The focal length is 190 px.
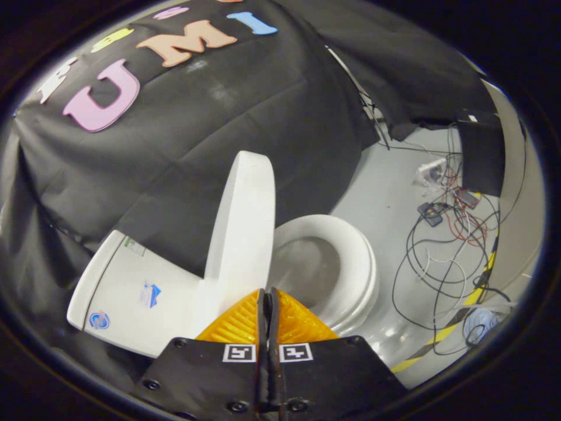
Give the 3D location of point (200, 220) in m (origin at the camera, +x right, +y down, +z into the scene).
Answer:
(-0.296, 0.039, 0.670)

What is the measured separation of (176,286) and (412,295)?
0.723 m

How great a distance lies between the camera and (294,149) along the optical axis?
2.411 feet

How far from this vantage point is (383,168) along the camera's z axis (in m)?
0.918

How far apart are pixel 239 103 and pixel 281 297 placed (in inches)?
27.60

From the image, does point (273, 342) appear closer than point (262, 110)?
Yes

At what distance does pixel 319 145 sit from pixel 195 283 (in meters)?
0.767

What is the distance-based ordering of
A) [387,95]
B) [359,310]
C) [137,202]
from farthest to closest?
1. [387,95]
2. [137,202]
3. [359,310]

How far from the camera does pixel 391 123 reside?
976 mm

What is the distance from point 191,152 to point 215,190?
0.592ft

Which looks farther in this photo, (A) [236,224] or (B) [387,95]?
(B) [387,95]

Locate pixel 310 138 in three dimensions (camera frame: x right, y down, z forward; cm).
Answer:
(12.9, -34.7, 75.2)

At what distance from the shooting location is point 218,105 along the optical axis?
549 mm

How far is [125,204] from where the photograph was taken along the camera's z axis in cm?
51.8

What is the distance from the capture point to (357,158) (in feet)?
3.167

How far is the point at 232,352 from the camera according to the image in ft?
0.186

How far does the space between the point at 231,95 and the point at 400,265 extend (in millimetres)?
917

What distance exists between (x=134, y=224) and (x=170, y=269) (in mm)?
292

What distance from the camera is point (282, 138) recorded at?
69.6cm

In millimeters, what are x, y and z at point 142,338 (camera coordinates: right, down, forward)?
(-263, 283, 209)

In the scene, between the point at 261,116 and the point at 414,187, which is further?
the point at 414,187

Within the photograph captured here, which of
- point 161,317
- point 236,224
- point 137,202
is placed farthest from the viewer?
point 137,202

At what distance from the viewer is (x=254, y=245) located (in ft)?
0.463
